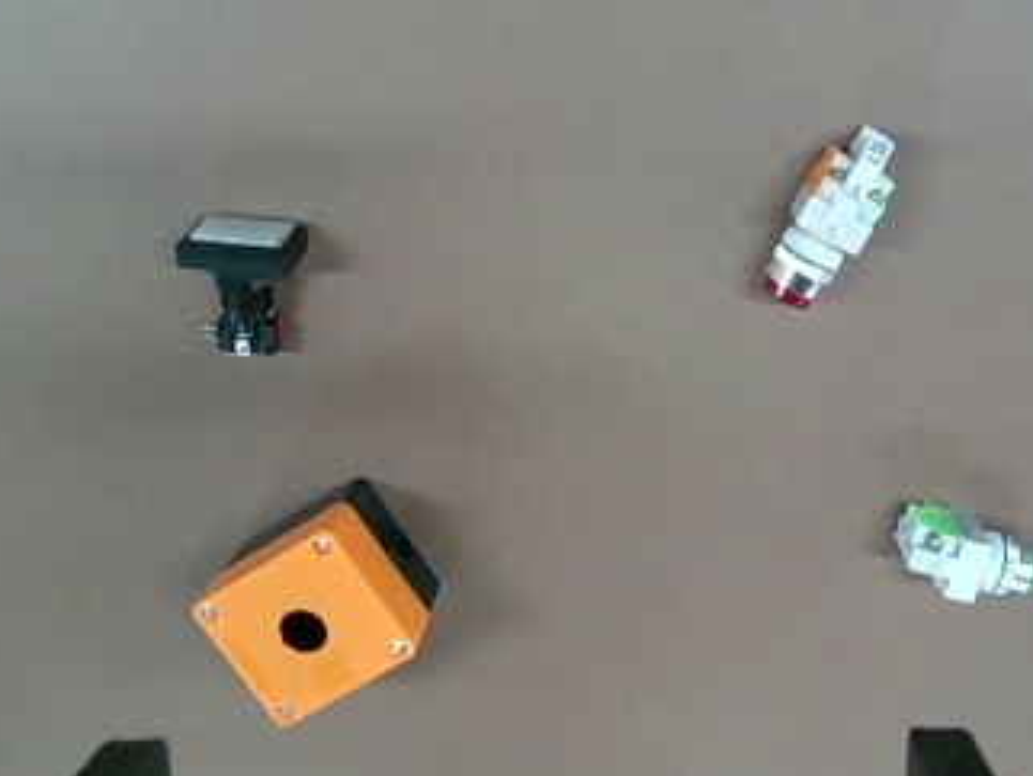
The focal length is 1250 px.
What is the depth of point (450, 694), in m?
0.63
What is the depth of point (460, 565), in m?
0.61
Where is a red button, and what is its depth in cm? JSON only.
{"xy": [829, 216], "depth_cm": 52.7}
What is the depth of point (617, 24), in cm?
53.9
